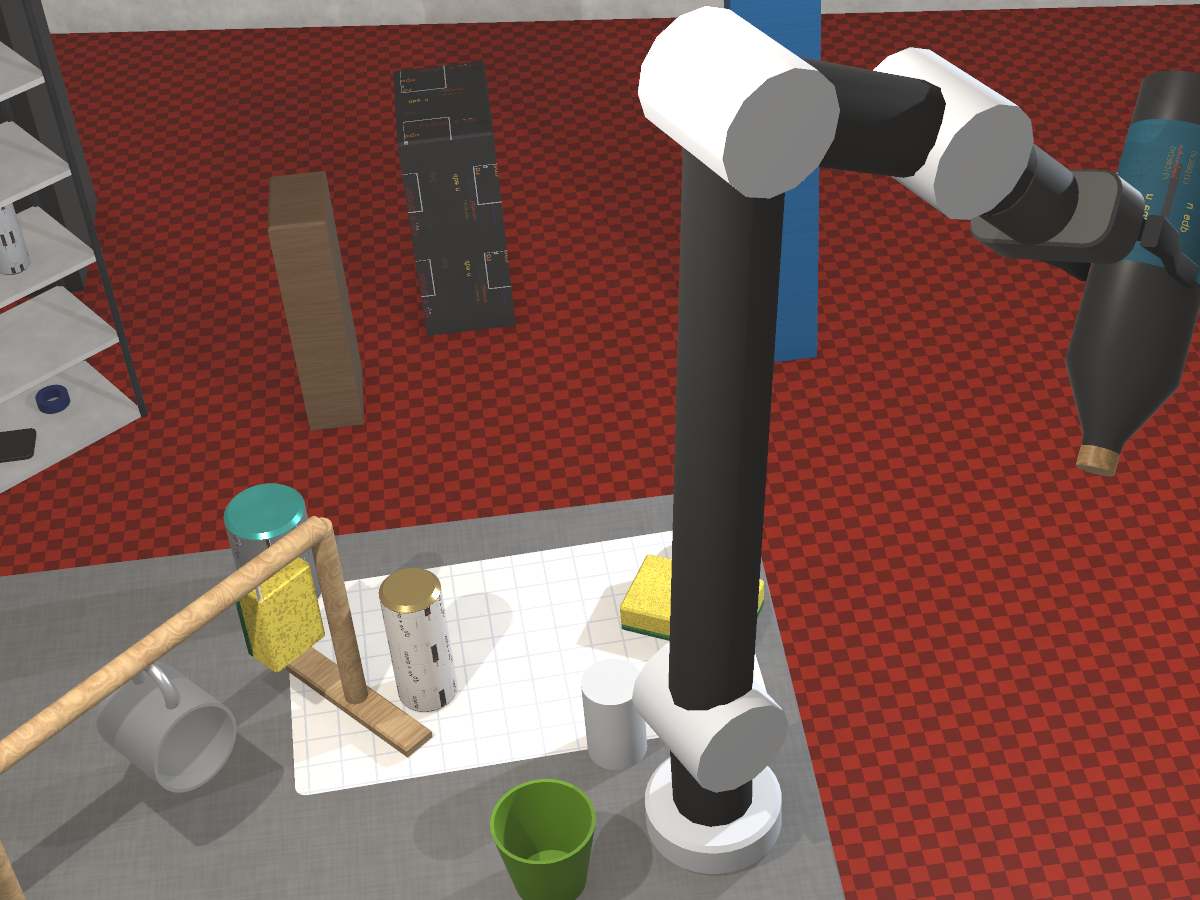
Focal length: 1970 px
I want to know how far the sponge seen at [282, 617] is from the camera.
1.62 m
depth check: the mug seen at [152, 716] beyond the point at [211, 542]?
No
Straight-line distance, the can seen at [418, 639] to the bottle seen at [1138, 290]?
0.65 m
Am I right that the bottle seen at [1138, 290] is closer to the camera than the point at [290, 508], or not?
Yes
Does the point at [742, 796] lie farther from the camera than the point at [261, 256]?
No
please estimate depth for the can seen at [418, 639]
1.67 m
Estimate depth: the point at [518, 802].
1.58 m
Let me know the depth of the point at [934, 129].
1.28 m
